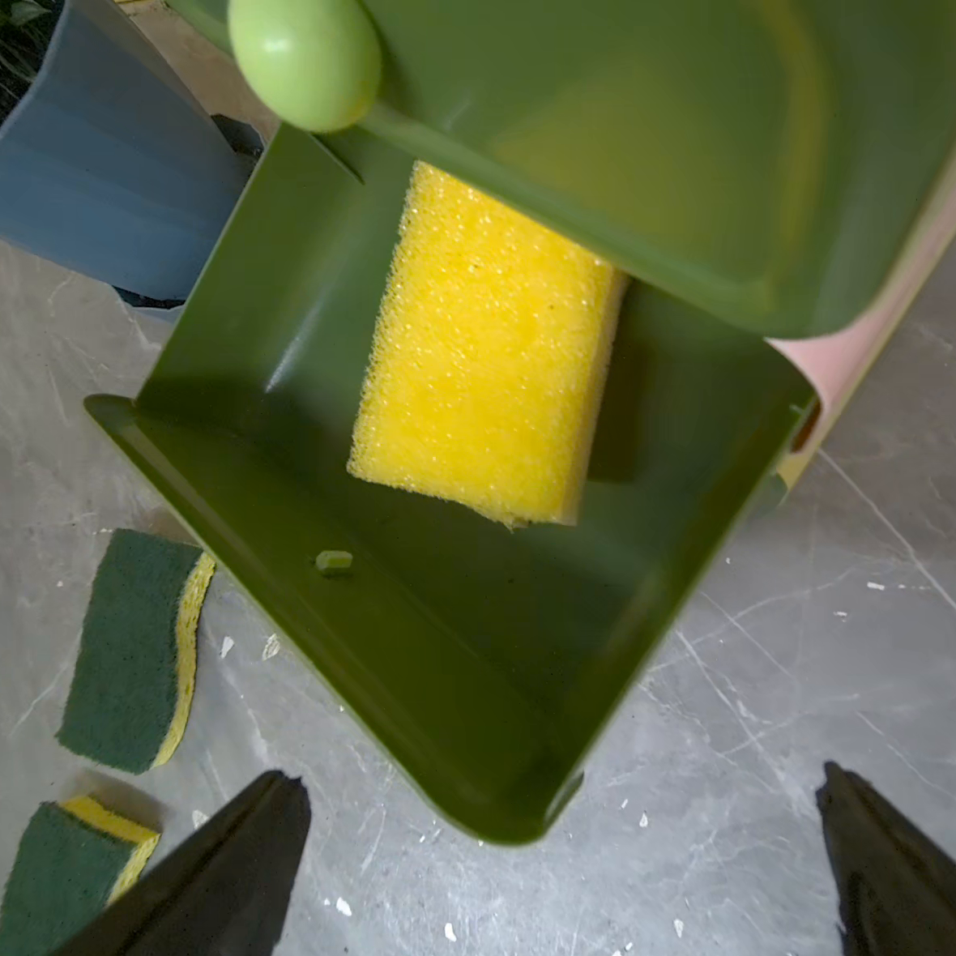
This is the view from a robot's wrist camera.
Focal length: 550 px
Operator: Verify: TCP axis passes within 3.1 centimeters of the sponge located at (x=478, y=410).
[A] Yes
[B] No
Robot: B
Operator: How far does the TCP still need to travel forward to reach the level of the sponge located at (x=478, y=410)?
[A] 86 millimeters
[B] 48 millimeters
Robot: A
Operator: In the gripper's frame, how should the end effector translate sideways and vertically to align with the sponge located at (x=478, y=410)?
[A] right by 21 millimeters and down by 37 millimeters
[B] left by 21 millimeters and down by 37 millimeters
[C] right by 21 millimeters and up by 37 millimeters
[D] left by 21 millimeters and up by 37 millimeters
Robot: D
